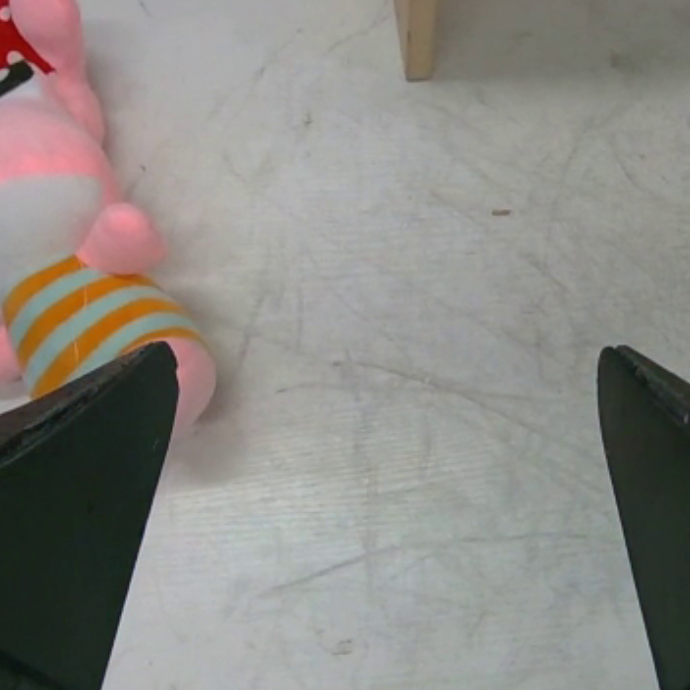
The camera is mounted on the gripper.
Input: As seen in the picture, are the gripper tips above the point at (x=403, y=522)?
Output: Yes.
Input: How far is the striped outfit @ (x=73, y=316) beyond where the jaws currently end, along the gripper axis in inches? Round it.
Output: 4 inches or so.
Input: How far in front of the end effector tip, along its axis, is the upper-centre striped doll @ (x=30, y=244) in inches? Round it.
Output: Something like 5 inches.
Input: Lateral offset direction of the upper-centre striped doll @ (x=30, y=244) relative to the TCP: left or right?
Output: Should be left.
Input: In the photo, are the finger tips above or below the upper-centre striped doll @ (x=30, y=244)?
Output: In the photo, the finger tips are below the upper-centre striped doll @ (x=30, y=244).
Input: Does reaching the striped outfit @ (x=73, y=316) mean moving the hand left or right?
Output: The answer is left.
